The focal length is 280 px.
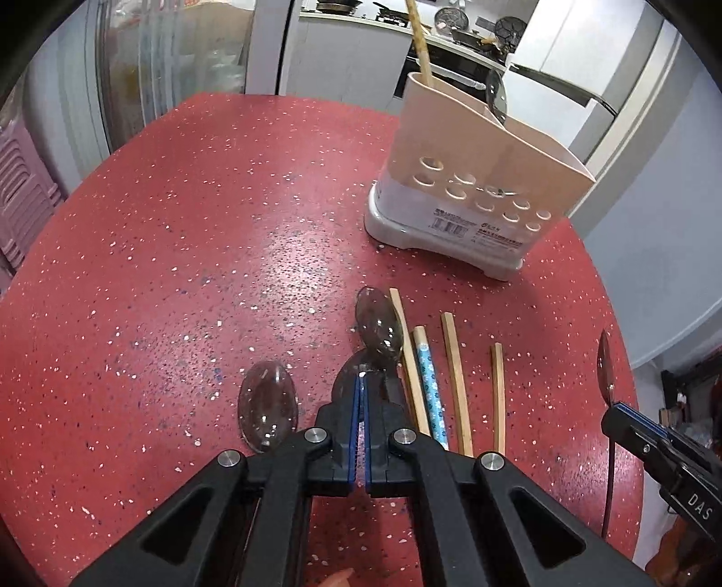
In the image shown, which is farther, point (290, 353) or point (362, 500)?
point (290, 353)

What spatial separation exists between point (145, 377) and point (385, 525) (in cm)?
24.9

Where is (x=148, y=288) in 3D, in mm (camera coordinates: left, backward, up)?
(233, -234, 21)

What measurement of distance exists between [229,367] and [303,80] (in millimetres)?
2071

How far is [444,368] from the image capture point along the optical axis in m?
0.274

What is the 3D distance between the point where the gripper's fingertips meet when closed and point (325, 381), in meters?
0.118

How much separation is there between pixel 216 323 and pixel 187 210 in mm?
182

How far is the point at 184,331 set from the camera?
22.6 centimetres

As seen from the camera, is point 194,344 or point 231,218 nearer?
point 194,344

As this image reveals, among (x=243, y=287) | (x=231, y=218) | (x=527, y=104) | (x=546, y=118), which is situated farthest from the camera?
(x=527, y=104)

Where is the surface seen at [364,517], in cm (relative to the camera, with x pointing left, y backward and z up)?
(-0.1, -18.2, -17.2)

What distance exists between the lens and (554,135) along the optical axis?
465 millimetres

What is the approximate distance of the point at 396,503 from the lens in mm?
194

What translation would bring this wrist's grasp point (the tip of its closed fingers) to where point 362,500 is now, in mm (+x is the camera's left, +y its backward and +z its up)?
(1, -59, -122)

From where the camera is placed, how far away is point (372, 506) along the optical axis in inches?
7.43

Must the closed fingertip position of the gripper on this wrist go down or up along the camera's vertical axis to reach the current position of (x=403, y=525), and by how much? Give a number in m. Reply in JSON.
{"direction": "down", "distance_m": 0.151}

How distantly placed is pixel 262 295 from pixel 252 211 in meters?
0.130

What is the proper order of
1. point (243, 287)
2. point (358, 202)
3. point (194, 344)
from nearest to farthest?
point (194, 344) → point (243, 287) → point (358, 202)

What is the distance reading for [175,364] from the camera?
0.208 m

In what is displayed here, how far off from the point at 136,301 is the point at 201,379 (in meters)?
0.122

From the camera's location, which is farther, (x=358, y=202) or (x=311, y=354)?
(x=358, y=202)

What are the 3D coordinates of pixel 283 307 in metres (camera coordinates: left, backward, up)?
(0.079, -0.266, 0.001)

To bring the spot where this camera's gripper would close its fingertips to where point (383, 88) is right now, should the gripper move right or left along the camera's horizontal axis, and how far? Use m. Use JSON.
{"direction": "right", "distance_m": 0.128}

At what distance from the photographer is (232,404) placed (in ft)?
0.681

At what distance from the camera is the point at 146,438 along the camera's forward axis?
0.165m

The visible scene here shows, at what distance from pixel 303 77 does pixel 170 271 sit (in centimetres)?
196.3

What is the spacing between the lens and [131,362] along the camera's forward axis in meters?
0.193
